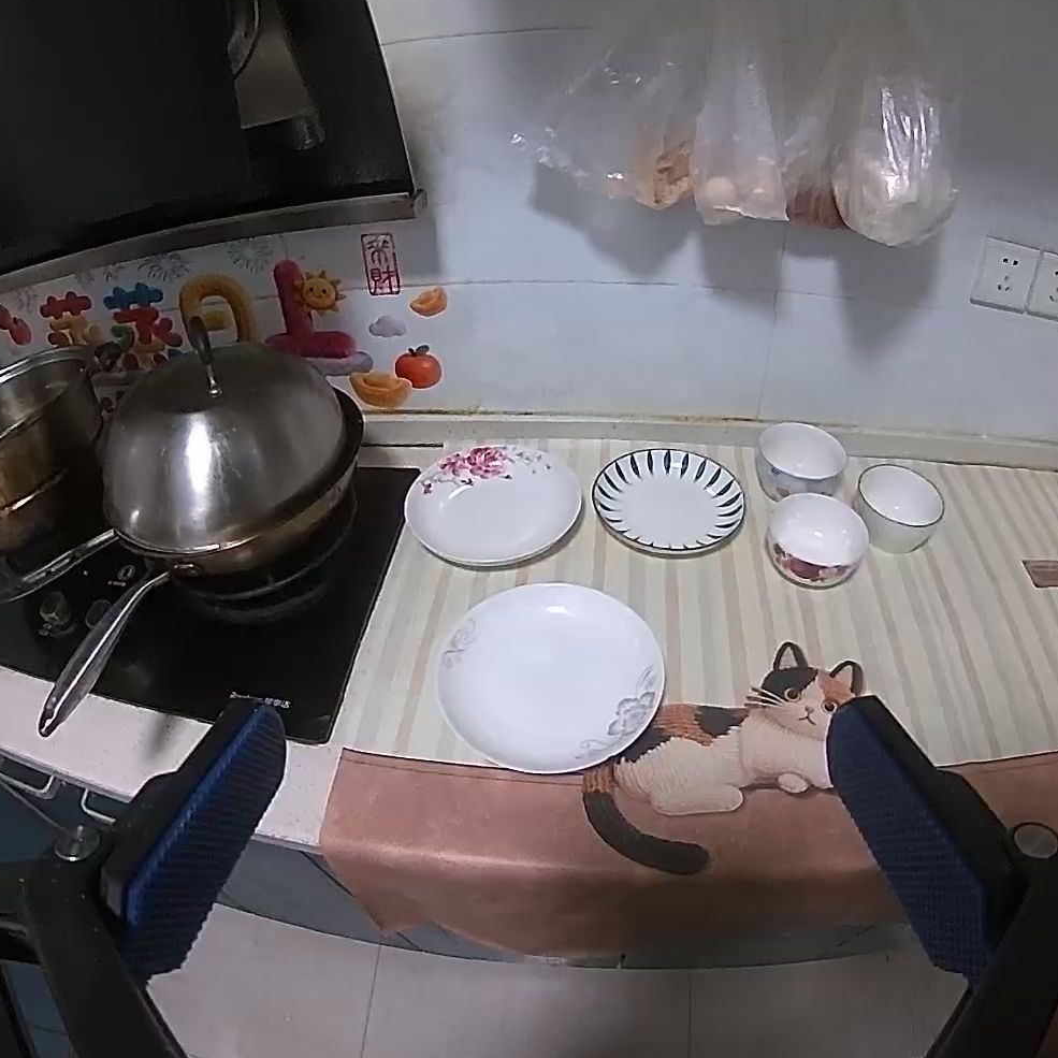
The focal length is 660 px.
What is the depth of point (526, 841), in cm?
47.8
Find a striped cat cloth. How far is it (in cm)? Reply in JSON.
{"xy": [959, 639], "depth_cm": 60.2}
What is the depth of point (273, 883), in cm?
72.1
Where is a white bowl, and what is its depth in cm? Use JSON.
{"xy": [900, 507], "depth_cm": 70.5}
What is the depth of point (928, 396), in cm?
77.2
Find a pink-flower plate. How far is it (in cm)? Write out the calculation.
Pixel: (494, 505)
Edges: (405, 512), (584, 501)
Span in the image = √((584 - 405)² + (512 - 501)²) = 179 px
Physical span ≈ 21.0 cm
Depth = focal length × physical span / span in the image = 660 × 21.0 / 179 = 77.4 cm
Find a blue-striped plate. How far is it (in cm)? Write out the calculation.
Pixel: (669, 502)
Edges: (590, 496), (746, 508)
Span in the image = √((746 - 590)² + (508 - 496)²) = 156 px
Physical span ≈ 18.5 cm
Depth = focal length × physical span / span in the image = 660 × 18.5 / 156 = 78.3 cm
